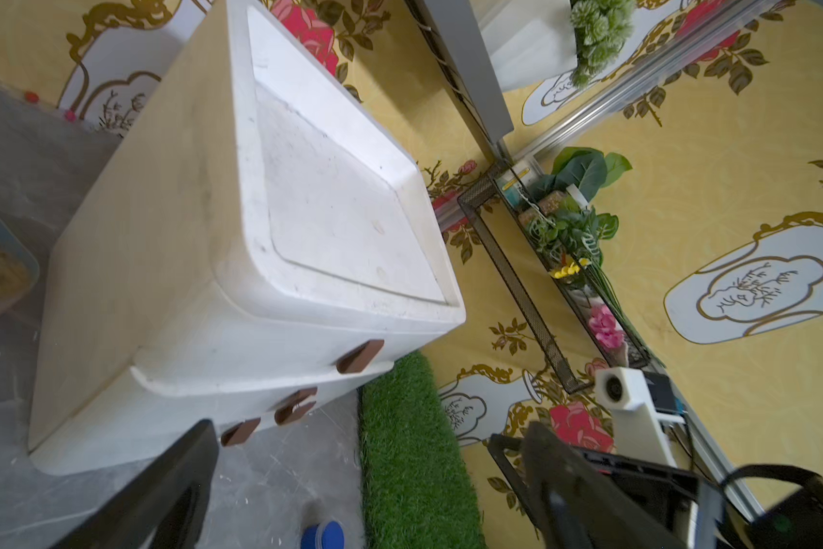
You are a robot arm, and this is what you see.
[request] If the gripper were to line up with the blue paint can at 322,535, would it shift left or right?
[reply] Left.
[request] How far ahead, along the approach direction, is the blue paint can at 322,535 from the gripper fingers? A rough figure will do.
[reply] Approximately 11 cm.
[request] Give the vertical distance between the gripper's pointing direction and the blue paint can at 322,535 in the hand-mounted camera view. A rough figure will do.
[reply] Down: 30 cm.
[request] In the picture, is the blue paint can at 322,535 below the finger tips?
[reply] Yes.
